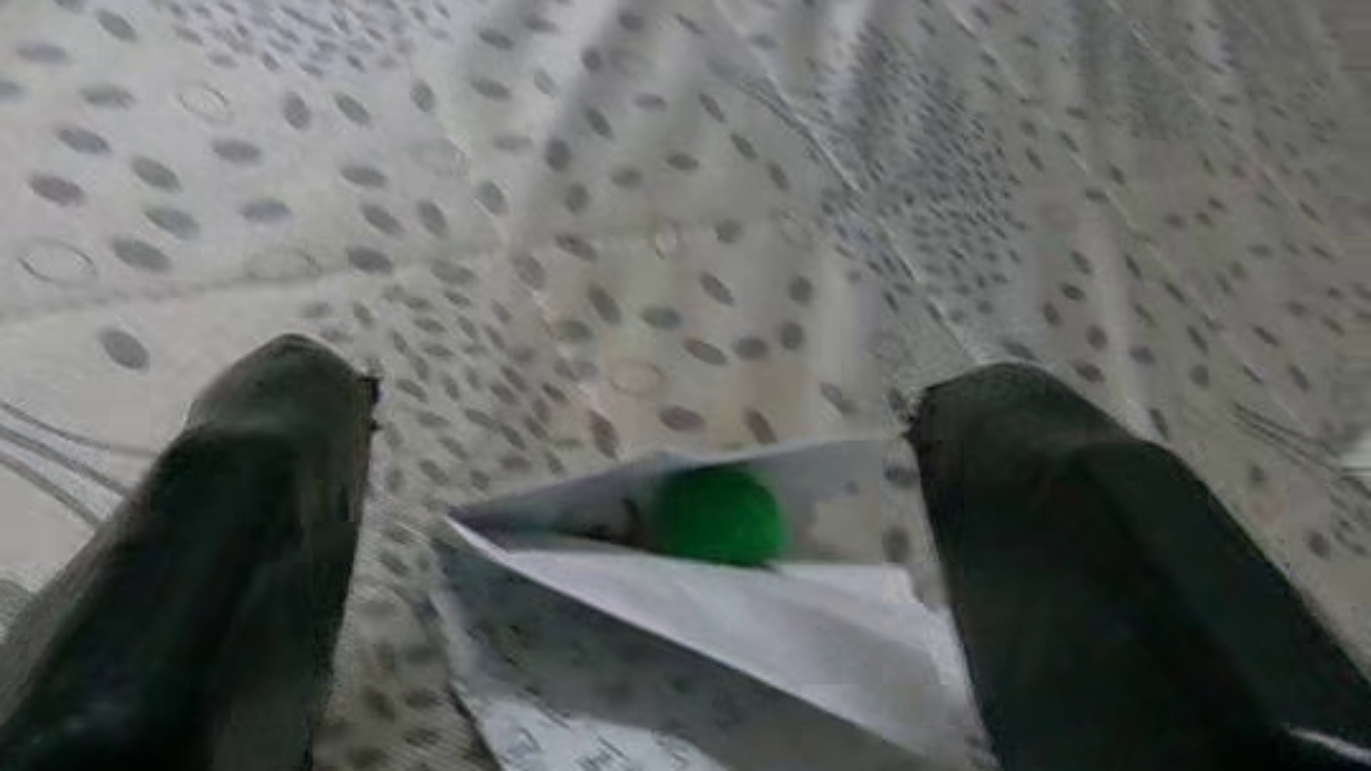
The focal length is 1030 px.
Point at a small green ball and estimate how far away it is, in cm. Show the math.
Position in the image: (716, 515)
Opposite edges: (647, 516), (779, 516)
Apparent span = 779 - 647 = 132 px
True span ≈ 2.1 cm
Distance = focal length * true span / apparent span = 1030 * 2.1 / 132 = 16.4 cm
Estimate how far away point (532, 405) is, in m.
0.175
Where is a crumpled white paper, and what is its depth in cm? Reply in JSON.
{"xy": [698, 639], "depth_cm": 13.4}
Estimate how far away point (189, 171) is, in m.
0.175
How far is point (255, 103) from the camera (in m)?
0.190
